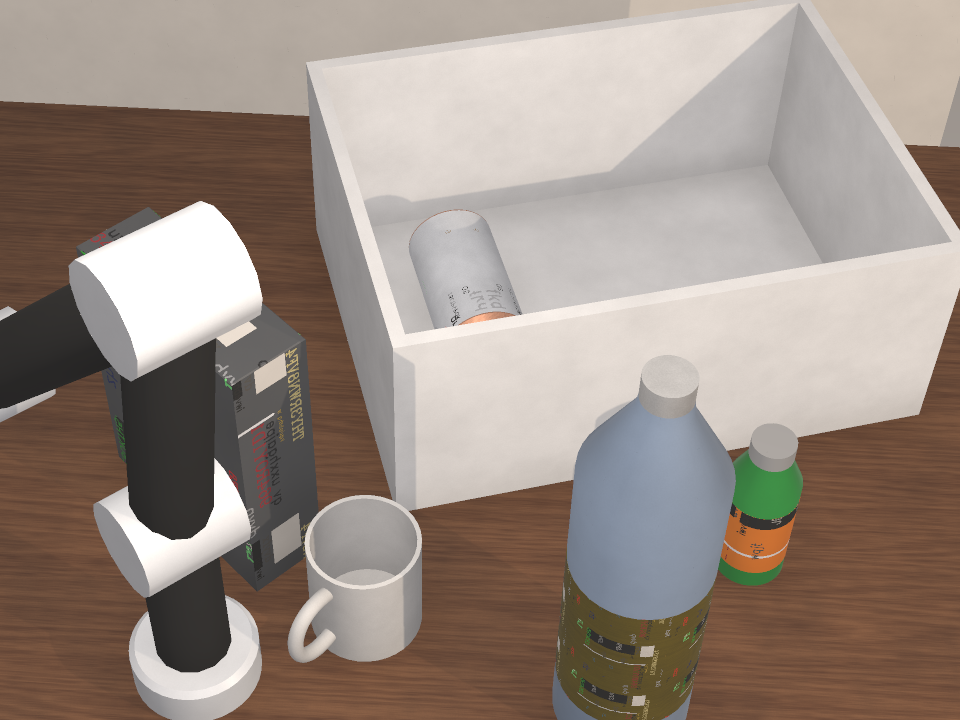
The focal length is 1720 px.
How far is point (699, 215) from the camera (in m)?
1.42
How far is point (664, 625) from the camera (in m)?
0.97
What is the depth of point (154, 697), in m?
1.08
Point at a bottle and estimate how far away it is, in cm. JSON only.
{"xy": [762, 507], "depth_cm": 111.0}
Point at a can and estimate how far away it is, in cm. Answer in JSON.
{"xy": [461, 270], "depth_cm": 127.8}
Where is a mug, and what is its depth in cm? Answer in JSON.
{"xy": [360, 557], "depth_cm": 116.0}
